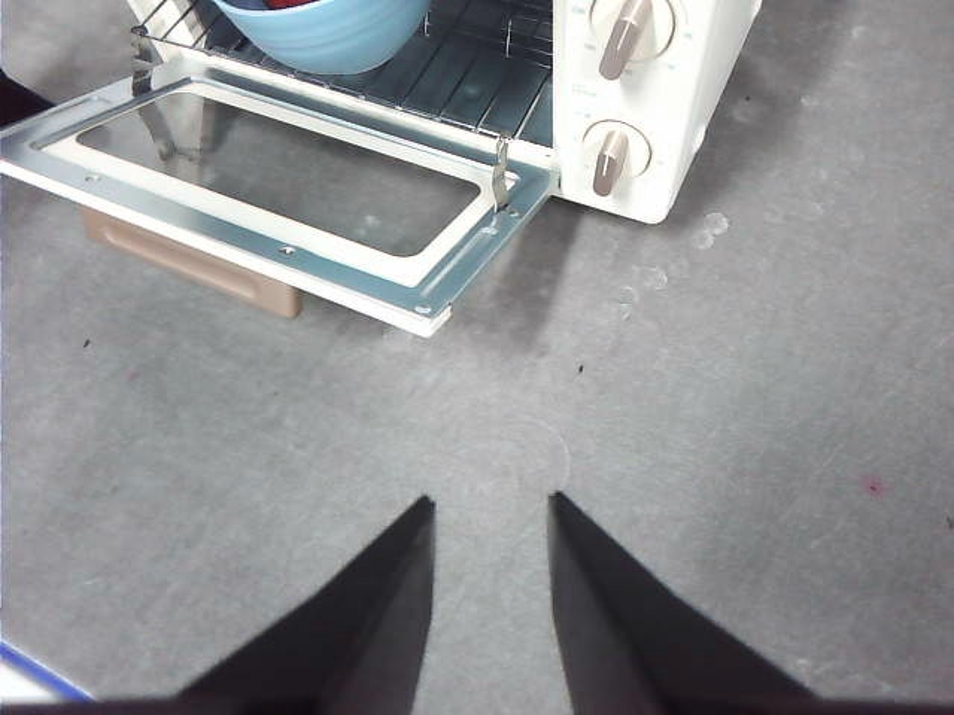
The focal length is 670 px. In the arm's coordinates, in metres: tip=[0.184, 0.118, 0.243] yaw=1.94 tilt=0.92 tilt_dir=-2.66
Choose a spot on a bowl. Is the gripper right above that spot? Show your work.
Bowl: at (321, 30)
Going straight down, the gripper lands at: (551, 665)
Error right in the picture ≈ -0.096 m
Error up in the picture ≈ 0.270 m
Picture right, in the arm's axes = (cos(yaw), sin(yaw)) = (cos(1.94), sin(1.94)) = (-0.361, 0.933)
Picture up, in the arm's axes = (-sin(yaw), cos(yaw)) = (-0.933, -0.361)
Move = error right · picture right + error up · picture up = -0.096 · (-0.361, 0.933) + 0.270 · (-0.933, -0.361) = (-0.217, -0.187) m
New position = tip + move = (0.184, 0.118) + (-0.217, -0.187) = (-0.033, -0.069) m
Length of the move = √((-0.217)² + (-0.187)²) = 0.286 m
Lined up (within 0.02 m)? 0.286 ≥ 0.02, so no
